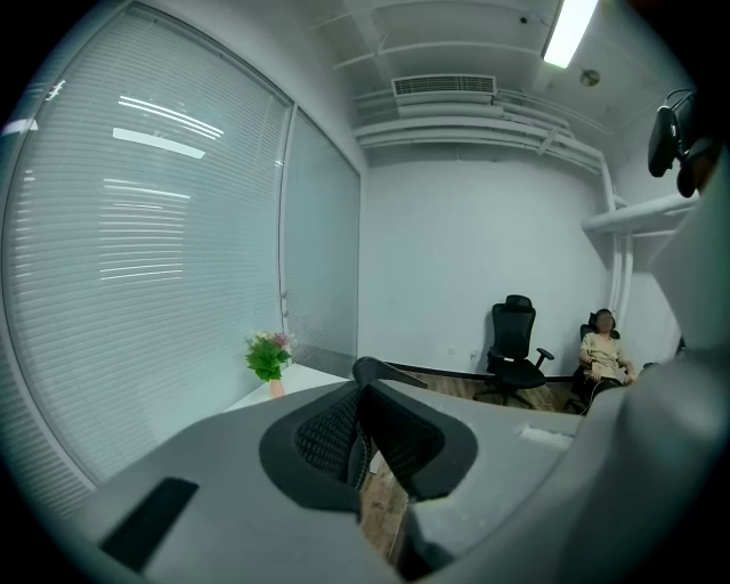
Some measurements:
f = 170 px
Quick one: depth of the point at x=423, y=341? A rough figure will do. 203 cm
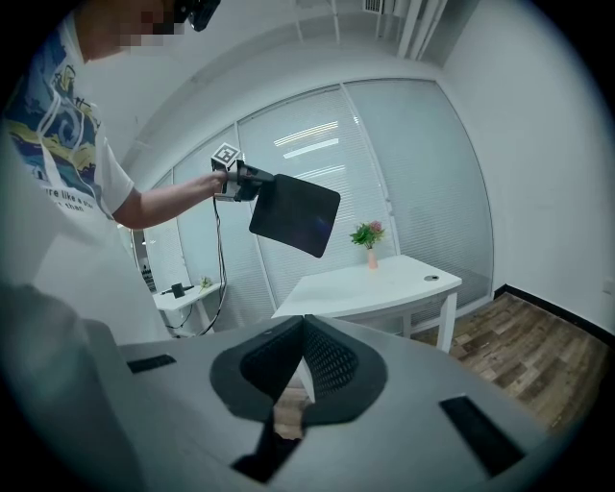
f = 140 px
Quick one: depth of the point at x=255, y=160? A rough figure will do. 121 cm
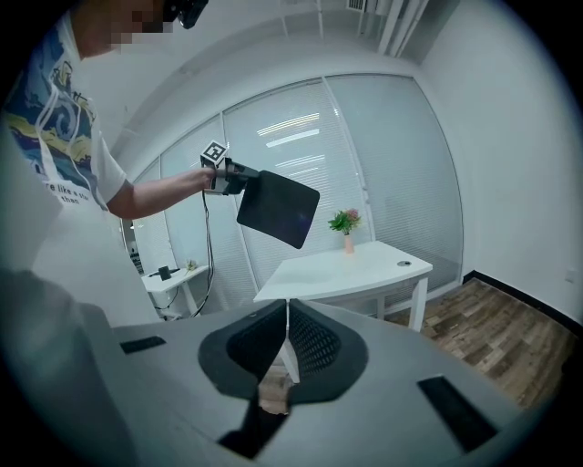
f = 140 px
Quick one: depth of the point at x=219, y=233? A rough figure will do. 131 cm
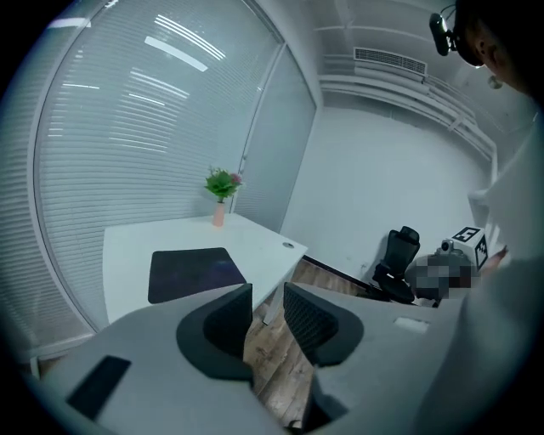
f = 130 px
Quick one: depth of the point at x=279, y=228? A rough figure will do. 197 cm
